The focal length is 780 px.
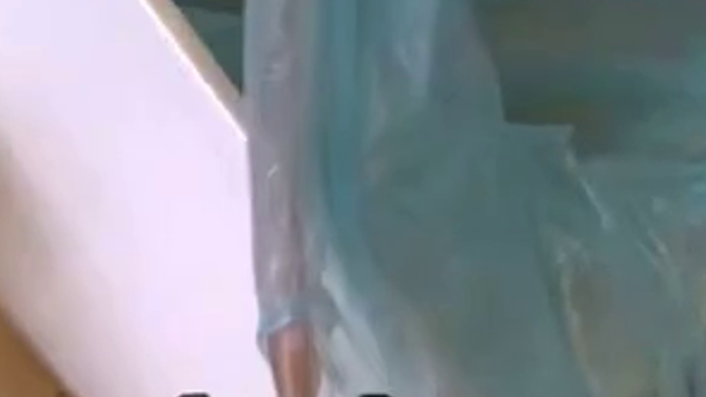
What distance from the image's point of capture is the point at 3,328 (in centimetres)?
36.2

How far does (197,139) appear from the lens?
0.146 meters

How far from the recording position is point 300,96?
12.9 cm

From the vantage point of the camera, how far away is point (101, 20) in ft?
0.493

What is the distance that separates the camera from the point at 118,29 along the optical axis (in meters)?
0.147

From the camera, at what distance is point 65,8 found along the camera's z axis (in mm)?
159

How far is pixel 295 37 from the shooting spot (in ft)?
0.421

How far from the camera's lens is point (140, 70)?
0.488 feet
